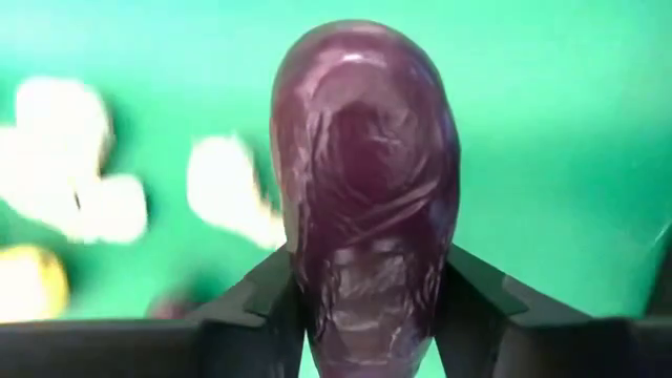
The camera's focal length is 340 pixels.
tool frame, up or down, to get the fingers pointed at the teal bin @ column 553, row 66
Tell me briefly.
It's up.
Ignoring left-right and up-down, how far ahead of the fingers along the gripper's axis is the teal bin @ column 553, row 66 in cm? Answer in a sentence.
The approach depth from the fingertips to the teal bin is about 11.1 centimetres.
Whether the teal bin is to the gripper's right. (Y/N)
Y
